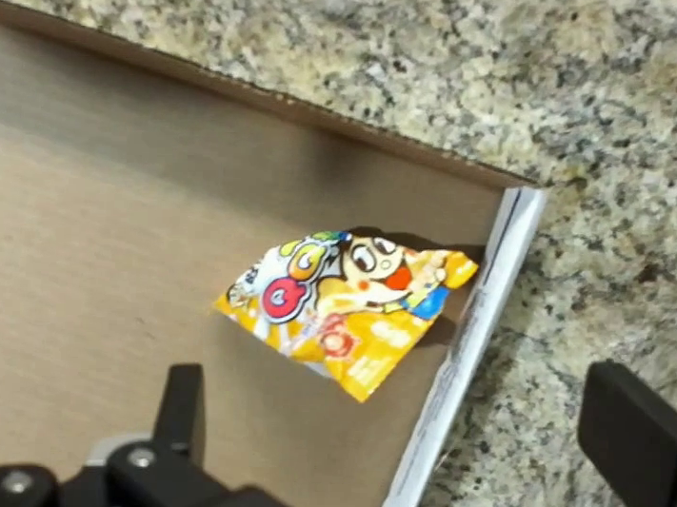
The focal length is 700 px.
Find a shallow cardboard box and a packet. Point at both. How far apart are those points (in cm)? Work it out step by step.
Shallow cardboard box: pixel (117, 176), depth ≈ 34.3 cm
Packet: pixel (337, 300), depth ≈ 29.5 cm
Gap in the image plane ≈ 12.1 cm
Depth gap = 34.3 − 29.5 = 4.8 cm
Distance = √(gap in the image plane² + depth gap²) = √(12.1² + 4.8²) = 13.0 cm
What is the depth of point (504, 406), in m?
0.348
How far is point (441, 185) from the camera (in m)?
0.329
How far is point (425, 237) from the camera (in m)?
0.334
